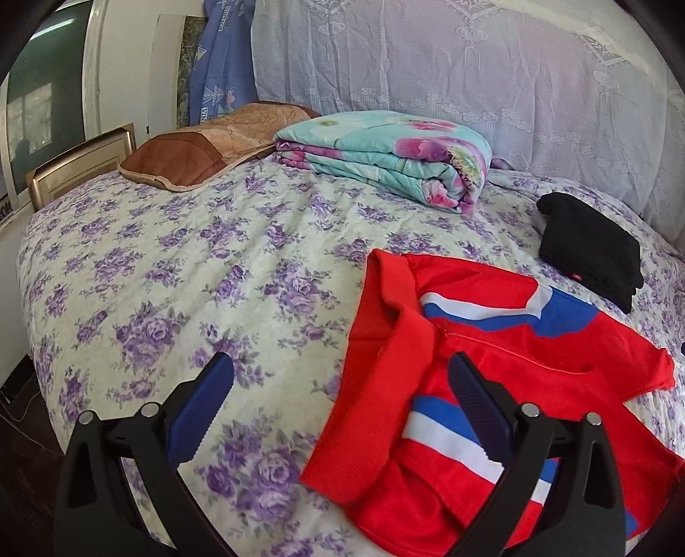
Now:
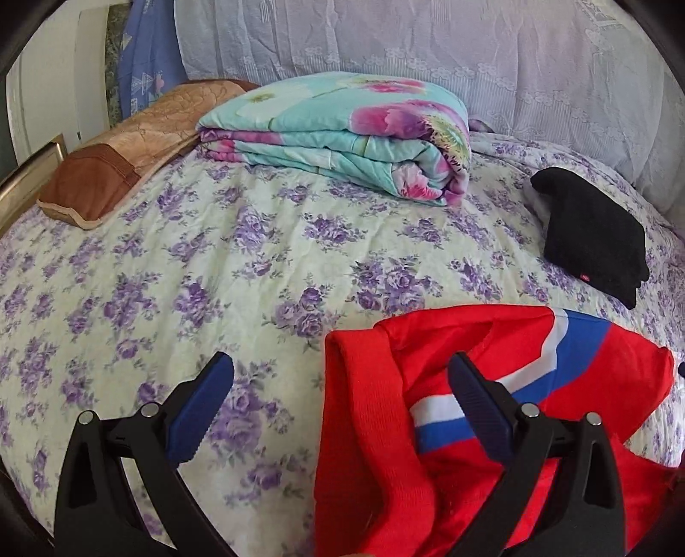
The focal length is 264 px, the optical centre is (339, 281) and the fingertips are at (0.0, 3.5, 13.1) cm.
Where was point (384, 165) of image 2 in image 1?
[416, 180]
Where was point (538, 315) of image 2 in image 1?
[522, 280]
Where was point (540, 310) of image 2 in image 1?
[525, 278]
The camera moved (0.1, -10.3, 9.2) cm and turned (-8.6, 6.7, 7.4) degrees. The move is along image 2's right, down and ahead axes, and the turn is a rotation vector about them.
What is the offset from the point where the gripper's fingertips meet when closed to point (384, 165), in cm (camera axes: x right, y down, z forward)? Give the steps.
Same point in image 1: (416, 180)
Lens distortion: too large to triangulate
Estimated depth ≈ 30.6 cm
Right of the camera ≈ 5.7 cm
Down from the camera ≈ -14.7 cm
From the fingertips = (right, down, depth) - fingertips = (5.7, -14.7, 30.6) - (0.0, 3.5, 13.1) = (5.7, -18.2, 17.5) cm
Would the fingertips close on that exact spot? no
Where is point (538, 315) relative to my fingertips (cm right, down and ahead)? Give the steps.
Same point in image 1: (522, 280)
Lens distortion: too large to triangulate
Estimated depth ≈ 19.5 cm
Right of the camera ≈ 18.8 cm
Down from the camera ≈ 3.2 cm
From the fingertips = (right, down, depth) - fingertips = (18.8, 3.2, 19.5) - (0.0, 3.5, 13.1) = (18.8, -0.3, 6.4) cm
Would the fingertips close on that exact spot? no
